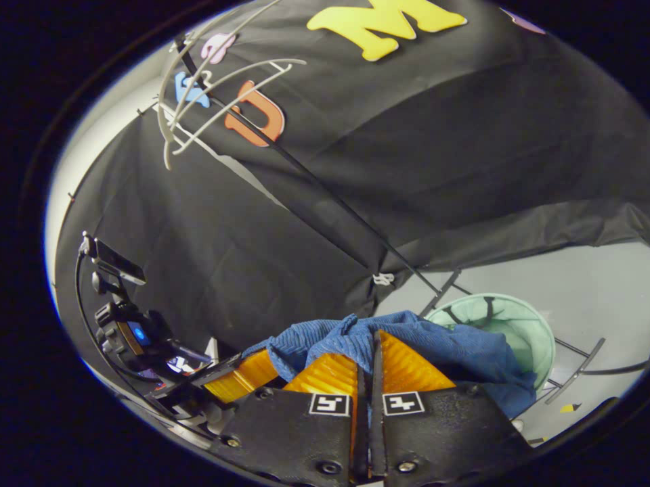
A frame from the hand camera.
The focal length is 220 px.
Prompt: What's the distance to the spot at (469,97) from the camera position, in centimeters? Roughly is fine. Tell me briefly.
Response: Maybe 31 cm.

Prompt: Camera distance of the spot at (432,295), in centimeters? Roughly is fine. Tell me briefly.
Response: Maybe 97 cm.

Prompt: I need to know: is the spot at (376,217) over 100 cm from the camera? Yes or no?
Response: No.

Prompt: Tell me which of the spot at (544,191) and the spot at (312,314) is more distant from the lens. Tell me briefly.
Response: The spot at (312,314) lies farther out.

